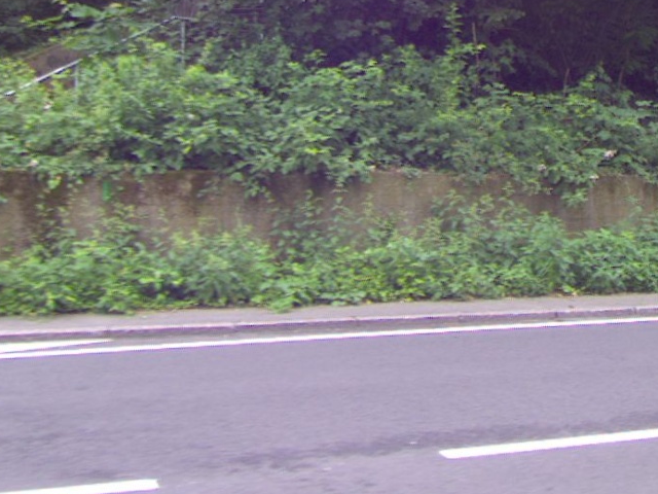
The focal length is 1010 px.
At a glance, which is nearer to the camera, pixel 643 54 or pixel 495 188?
pixel 495 188

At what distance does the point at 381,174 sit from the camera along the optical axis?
11.0 meters

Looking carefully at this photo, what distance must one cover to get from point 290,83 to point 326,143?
1.25 meters

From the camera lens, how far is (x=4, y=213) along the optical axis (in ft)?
31.6

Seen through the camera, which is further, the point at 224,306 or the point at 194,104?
the point at 194,104

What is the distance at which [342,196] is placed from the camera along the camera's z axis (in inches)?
426

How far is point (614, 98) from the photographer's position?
44.7ft

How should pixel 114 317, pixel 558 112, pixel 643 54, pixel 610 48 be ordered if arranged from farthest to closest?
pixel 643 54 > pixel 610 48 > pixel 558 112 > pixel 114 317

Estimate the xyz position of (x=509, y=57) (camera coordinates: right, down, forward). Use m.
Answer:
(2.90, -2.92, 16.02)

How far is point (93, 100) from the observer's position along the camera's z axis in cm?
1034

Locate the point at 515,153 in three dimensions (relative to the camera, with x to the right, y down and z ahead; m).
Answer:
(2.26, -1.09, 12.17)

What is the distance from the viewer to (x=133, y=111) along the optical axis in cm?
1021

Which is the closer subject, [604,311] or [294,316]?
[294,316]

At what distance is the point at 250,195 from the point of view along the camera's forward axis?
10.5m

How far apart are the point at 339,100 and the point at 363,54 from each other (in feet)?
5.19

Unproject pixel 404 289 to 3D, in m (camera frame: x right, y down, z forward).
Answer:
(0.75, 0.39, 10.09)

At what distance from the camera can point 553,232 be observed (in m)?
11.2

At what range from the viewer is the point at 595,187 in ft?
39.3

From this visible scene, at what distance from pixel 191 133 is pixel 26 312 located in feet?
7.51

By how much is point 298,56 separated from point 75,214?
4752 millimetres

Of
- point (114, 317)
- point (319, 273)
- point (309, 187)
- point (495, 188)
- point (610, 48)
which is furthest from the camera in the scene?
point (610, 48)

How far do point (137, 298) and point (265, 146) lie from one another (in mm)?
2236

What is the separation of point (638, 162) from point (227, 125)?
5.24 meters
